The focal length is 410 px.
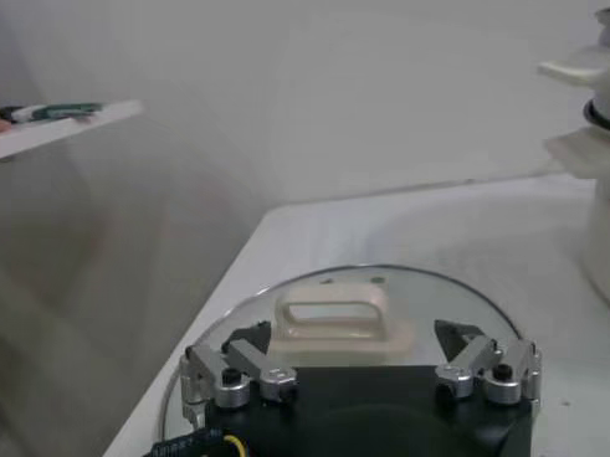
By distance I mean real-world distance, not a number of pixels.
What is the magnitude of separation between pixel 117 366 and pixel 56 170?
0.450 meters

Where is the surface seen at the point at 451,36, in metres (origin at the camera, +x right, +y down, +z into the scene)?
(0.199, -0.259, 0.539)

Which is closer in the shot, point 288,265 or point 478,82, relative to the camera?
point 288,265

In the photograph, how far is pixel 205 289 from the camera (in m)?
0.799

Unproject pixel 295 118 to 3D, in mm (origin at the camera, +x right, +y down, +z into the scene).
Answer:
(-14, -168, 630)

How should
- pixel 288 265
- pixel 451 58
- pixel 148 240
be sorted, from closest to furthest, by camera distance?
pixel 288 265, pixel 451 58, pixel 148 240

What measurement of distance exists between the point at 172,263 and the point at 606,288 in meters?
0.687

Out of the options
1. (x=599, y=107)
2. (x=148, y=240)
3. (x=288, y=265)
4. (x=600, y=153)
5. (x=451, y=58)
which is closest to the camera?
(x=600, y=153)

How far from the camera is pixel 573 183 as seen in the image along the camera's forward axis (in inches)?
21.16

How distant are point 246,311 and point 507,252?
0.915 ft

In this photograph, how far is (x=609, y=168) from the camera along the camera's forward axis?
250 millimetres

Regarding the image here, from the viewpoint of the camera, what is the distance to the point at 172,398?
1.068ft

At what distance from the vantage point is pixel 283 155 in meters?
0.658

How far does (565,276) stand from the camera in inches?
14.20

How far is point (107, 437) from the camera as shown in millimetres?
1048

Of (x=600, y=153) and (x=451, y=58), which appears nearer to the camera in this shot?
(x=600, y=153)

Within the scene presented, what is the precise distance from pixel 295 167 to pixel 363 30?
0.734 ft

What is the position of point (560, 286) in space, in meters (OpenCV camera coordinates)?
(0.231, 0.052, 0.350)

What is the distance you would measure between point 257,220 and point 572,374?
533 mm

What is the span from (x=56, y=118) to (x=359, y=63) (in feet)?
1.255

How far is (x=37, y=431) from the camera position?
108.9 centimetres

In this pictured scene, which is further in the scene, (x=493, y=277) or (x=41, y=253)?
(x=41, y=253)

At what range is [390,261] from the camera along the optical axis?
1.480 ft
